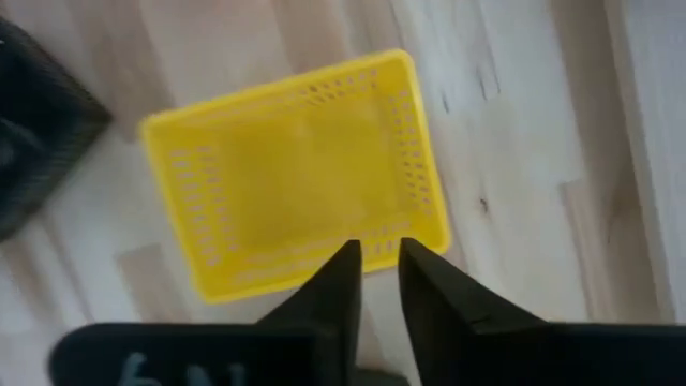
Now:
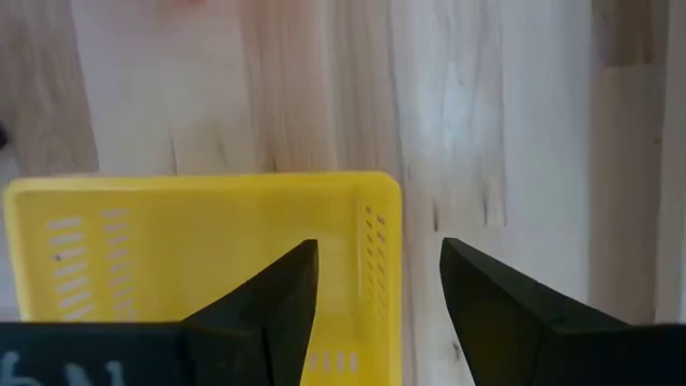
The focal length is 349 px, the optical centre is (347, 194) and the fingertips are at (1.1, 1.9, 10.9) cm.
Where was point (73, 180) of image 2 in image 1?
[186, 108]
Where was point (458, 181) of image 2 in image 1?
[456, 69]
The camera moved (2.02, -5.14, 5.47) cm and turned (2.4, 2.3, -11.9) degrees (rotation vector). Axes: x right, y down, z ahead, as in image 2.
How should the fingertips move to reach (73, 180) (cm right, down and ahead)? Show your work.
In image 1: (186, 108)
Lens distortion: small
With the camera's turn undone = (186, 108) rotated by (-2.4, -2.3, 11.9) degrees = (191, 89)
Disparity in x = 191 − 73 = 118 px
Pixels from centre = 191 − 347 = -156 px
Depth = (focal length × move right − pixels from centre × move ahead) ÷ disparity = (349 × 2.02 − (-156) × 5.47) ÷ 118 = (704.98 − (-853.32)) ÷ 118 = 1558.3 ÷ 118 = 13.2 cm
Right of the camera = (x − centre x) × depth ÷ focal length = (73 − 347) × 13.2 ÷ 349 = -10.4 cm
Down from the camera = (y − centre y) × depth ÷ focal length = (180 − 194) × 13.2 ÷ 349 = -0.5 cm
From the fingertips = (right, down, depth) − fingertips = (-10.4, -0.5, 13.2) − (1.1, 1.9, 10.9) = (-11.5, -2.4, 2.3) cm
Is that point where the fingertips would close? no
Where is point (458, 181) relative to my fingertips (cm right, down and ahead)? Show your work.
In image 1: (456, 69)
Lens distortion: small
With the camera's turn undone = (456, 69) rotated by (-2.4, -2.3, 11.9) degrees = (461, 110)
Disparity in y = 110 − 181 = -71 px
Pixels from centre = 110 − 194 = -84 px
Depth = (focal length × move down − pixels from centre × move ahead) ÷ disparity = (349 × (-5.14) − (-84) × 5.47) ÷ (-71) = (-1793.86 − (-459.48)) ÷ (-71) = -1334.38 ÷ (-71) = 18.8 cm
Right of the camera = (x − centre x) × depth ÷ focal length = (458 − 347) × 18.8 ÷ 349 = 6.0 cm
Down from the camera = (y − centre y) × depth ÷ focal length = (181 − 194) × 18.8 ÷ 349 = -0.7 cm
From the fingertips = (right, down, depth) − fingertips = (6.0, -0.7, 18.8) − (1.1, 1.9, 10.9) = (4.9, -2.6, 7.9) cm
Is that point where the fingertips would close? no
